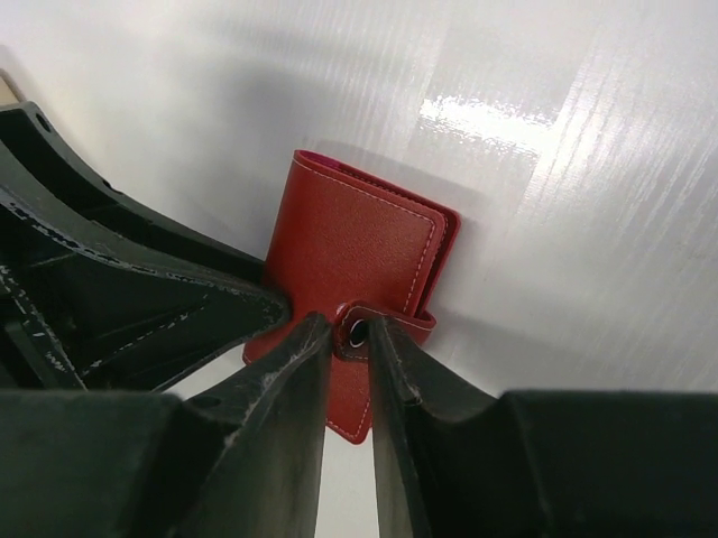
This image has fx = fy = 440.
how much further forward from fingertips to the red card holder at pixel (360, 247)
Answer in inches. 1.3in
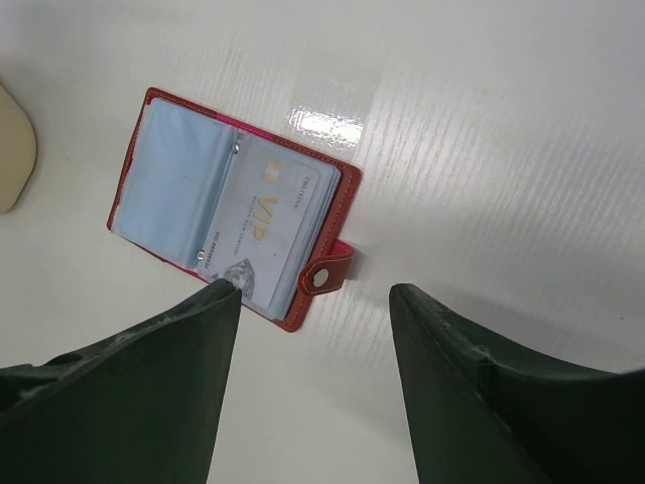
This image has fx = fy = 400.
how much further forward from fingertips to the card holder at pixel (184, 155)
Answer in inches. 4.6in
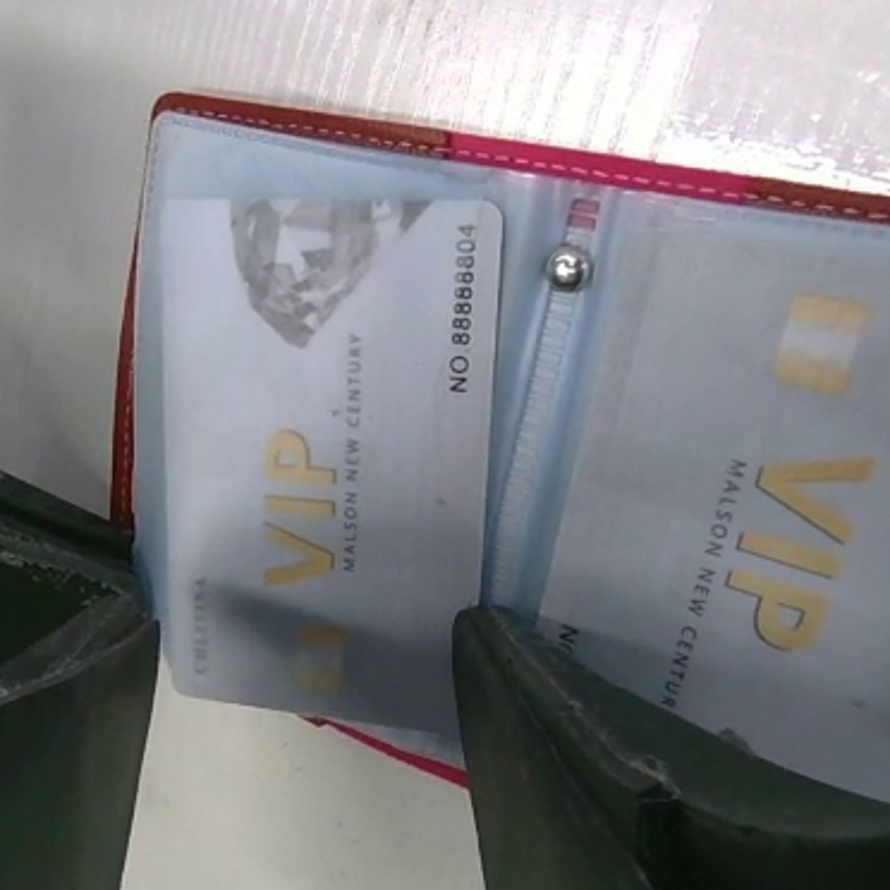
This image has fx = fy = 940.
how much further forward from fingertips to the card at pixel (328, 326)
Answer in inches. 1.4in
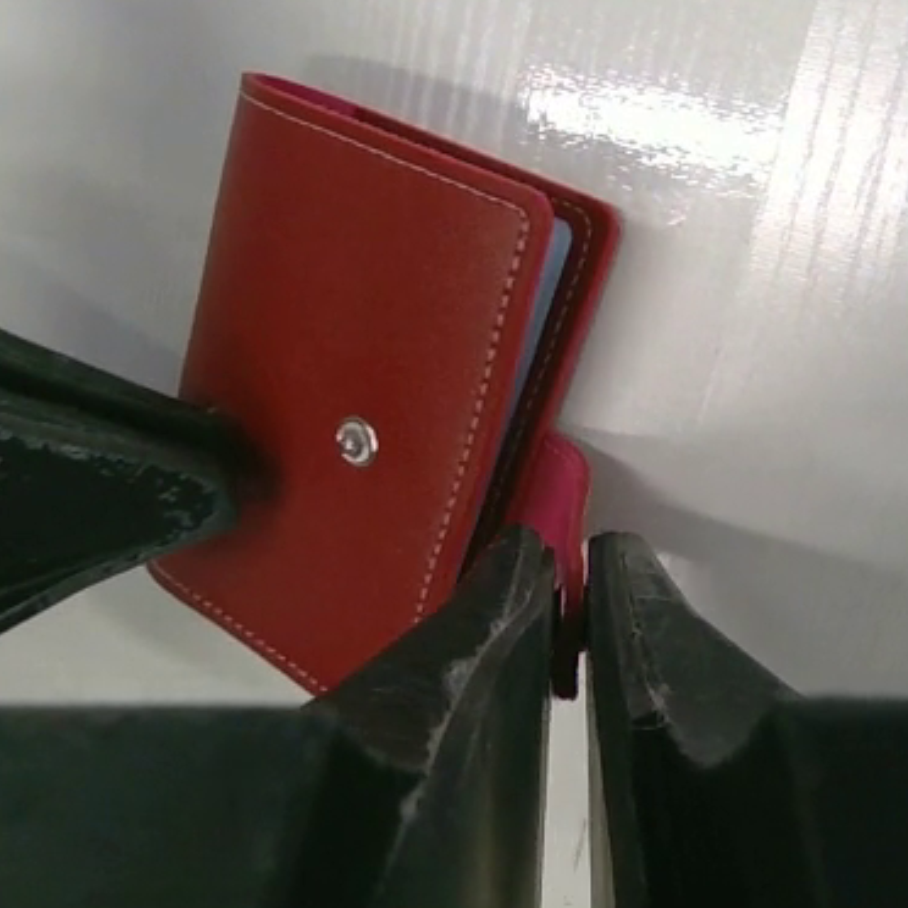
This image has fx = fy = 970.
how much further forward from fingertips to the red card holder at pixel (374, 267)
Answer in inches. 1.5in
